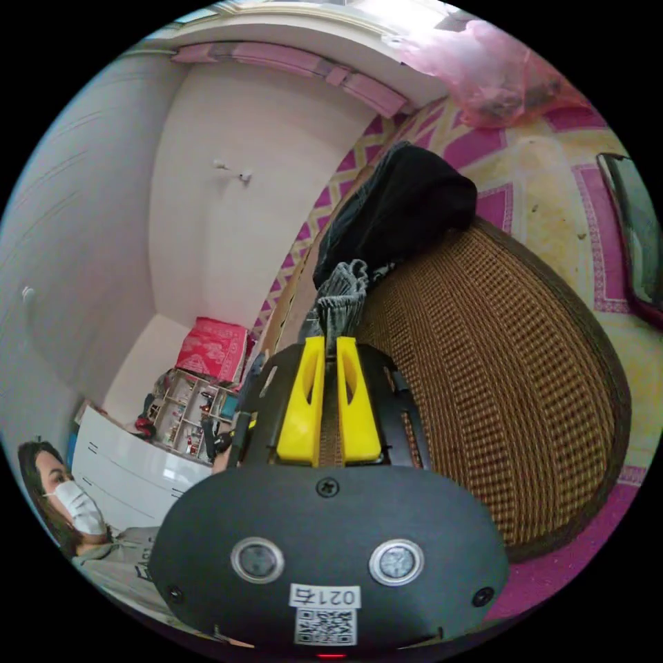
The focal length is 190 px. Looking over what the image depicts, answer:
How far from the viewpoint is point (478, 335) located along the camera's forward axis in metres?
0.180

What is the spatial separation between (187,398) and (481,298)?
11.586ft

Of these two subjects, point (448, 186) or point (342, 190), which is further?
point (342, 190)

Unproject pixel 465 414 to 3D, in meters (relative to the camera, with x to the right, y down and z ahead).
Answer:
(0.137, 0.078, 0.162)

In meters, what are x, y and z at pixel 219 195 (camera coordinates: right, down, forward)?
(-1.212, -1.556, 1.593)

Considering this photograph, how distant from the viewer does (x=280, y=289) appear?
7.673 ft

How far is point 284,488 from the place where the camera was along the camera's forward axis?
0.143ft

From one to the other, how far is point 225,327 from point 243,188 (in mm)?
2128

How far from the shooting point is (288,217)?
1800 millimetres

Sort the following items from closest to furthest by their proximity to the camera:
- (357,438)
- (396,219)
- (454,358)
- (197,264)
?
(357,438) → (454,358) → (396,219) → (197,264)

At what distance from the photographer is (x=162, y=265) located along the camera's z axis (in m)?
2.213

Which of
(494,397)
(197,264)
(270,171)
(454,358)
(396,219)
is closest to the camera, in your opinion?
(494,397)

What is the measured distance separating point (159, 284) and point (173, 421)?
225.2 cm

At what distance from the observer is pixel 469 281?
213mm

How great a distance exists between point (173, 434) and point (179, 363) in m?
1.102

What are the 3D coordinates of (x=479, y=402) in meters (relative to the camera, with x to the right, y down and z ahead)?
(0.147, 0.064, 0.153)

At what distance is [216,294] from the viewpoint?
2584 mm

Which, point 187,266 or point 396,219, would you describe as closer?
point 396,219

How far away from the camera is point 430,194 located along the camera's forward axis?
0.240 m

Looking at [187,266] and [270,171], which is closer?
[270,171]

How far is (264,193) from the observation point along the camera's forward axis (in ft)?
5.310

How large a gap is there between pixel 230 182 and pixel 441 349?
240.6 centimetres

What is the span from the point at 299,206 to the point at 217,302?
1.911 metres
